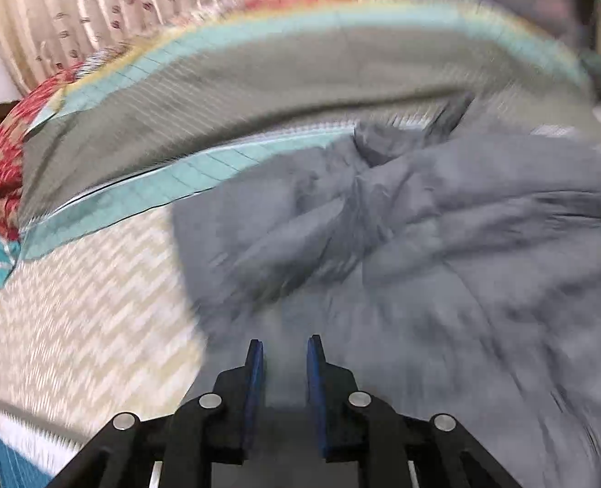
Is pixel column 346, row 125 in excess of 500mm from the lens?
No
Okay, pixel column 438, row 83 versus pixel column 137, row 362: which one's closer to the camera?
Pixel column 137, row 362
How do pixel column 333, row 458 and pixel column 131, row 147 compare, which is closer to the camera?
Pixel column 333, row 458
Give me the direct distance from pixel column 438, row 83 to pixel column 137, row 362.
Approx. 535mm
please estimate depth for pixel column 416, row 458
Approx. 58mm
What's the distance to pixel column 439, row 451 from the camera position?
Approx. 51mm
distance from pixel column 439, row 451 to pixel column 346, row 125?
Approx. 369mm
